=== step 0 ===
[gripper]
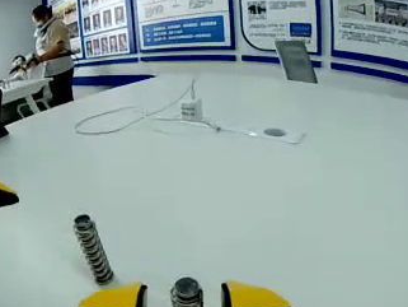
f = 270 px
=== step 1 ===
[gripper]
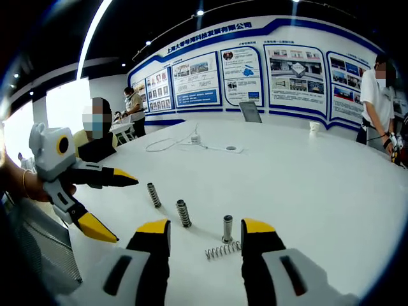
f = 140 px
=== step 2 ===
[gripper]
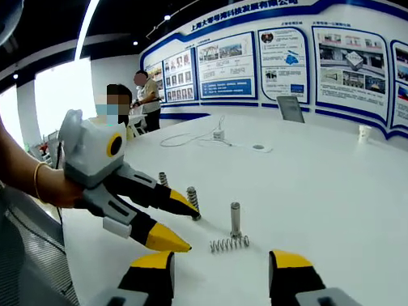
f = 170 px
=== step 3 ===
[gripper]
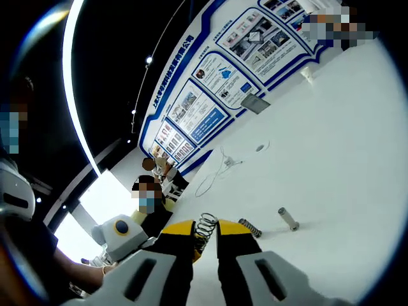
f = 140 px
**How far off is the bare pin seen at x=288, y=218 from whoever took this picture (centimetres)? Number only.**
15.2

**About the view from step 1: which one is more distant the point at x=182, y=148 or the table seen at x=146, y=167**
point at x=182, y=148

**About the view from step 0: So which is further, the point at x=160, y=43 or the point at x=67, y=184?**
point at x=160, y=43

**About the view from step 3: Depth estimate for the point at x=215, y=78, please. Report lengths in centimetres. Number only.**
200.6

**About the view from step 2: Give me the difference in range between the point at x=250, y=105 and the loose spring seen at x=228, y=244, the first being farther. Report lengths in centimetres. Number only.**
223.0

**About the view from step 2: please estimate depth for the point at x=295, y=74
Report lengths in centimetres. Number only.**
176.6

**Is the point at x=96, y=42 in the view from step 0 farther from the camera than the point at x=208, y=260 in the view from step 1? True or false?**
true

